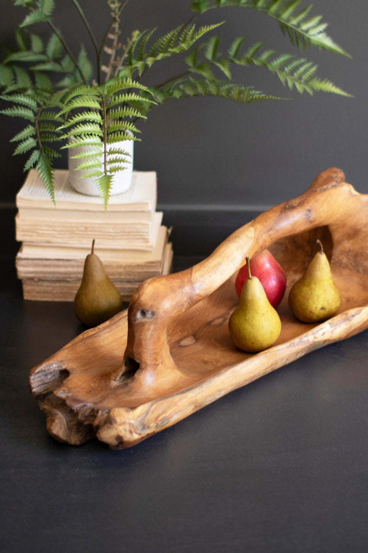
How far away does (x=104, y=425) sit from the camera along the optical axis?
3.01 feet

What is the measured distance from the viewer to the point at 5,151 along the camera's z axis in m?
1.55

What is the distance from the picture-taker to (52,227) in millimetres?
1325

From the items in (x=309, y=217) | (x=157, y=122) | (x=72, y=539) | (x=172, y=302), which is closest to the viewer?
(x=72, y=539)

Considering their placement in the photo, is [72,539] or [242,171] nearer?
[72,539]

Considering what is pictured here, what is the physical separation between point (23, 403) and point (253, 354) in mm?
394

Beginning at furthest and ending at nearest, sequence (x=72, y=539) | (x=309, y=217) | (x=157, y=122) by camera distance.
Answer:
(x=157, y=122)
(x=309, y=217)
(x=72, y=539)

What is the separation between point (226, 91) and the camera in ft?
4.06

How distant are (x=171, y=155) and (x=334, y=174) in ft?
1.49

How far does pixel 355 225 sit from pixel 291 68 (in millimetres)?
365

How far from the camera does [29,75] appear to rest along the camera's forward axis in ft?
4.68

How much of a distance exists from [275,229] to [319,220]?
11cm

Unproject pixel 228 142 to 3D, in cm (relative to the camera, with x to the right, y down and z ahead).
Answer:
(11, -33, 155)

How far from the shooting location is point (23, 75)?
1350 millimetres

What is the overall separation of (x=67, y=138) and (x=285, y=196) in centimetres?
56

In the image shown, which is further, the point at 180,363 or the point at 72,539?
the point at 180,363

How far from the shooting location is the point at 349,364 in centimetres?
119

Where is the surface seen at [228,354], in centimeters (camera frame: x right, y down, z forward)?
(8, 13, 112)

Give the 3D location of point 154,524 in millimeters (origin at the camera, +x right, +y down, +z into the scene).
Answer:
(-37, 319, 850)

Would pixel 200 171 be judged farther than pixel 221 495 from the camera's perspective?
Yes

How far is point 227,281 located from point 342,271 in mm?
244

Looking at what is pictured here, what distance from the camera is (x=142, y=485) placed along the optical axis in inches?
36.1

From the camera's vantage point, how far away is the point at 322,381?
1144mm
